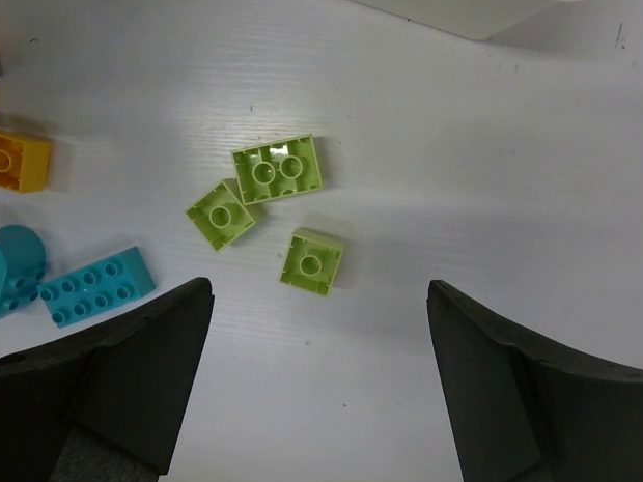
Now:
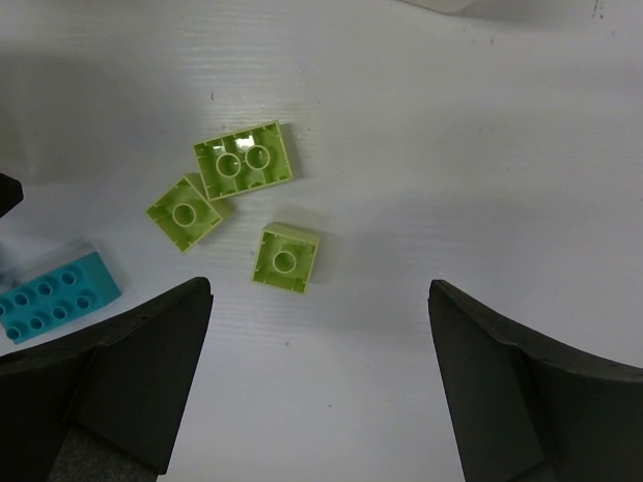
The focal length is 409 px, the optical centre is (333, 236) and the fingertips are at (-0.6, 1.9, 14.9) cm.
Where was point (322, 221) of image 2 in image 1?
[347, 228]
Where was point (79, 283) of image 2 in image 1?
[120, 275]
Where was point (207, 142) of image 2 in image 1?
[246, 151]
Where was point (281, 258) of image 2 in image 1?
[307, 262]
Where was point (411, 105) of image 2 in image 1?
[436, 123]
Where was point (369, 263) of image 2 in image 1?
[390, 271]
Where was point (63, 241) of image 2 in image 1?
[108, 234]
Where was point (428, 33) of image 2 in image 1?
[456, 58]
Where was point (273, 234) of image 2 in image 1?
[301, 239]
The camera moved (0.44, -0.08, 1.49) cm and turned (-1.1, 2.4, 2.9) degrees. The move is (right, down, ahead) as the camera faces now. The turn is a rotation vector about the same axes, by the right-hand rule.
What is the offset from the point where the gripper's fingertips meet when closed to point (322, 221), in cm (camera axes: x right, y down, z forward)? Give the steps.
Match in image 1: (347, 228)
Lens distortion: small
Corrected for the turn = (347, 228) rotated by (1.1, -2.4, -2.9) degrees = (329, 220)
Parallax in x = 329 - 322 = 7 px, too small to triangulate
Estimated depth ~ 24.0 cm
Right of the camera = (x - centre x) * depth / focal length = (322 - 333) * 24.0 / 409 = -0.6 cm
Down from the camera = (y - centre y) * depth / focal length = (221 - 236) * 24.0 / 409 = -0.9 cm
Offset = (right, down, depth) - fingertips = (-0.6, -0.9, 24.0) - (-0.6, 1.9, 14.9) = (0.0, -2.8, 9.1) cm
Is that point where the fingertips would close? no
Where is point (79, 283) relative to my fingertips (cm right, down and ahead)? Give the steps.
Match in image 1: (120, 275)
Lens distortion: small, but there's too little parallax to triangulate reliably
Estimated depth ~ 23.1 cm
Right of the camera ~ -14.6 cm
Down from the camera ~ 2.7 cm
Offset = (right, down, depth) - fingertips = (-14.6, 2.7, 23.1) - (-0.6, 1.9, 14.9) = (-14.0, 0.8, 8.2) cm
Is that point where the fingertips would close? no
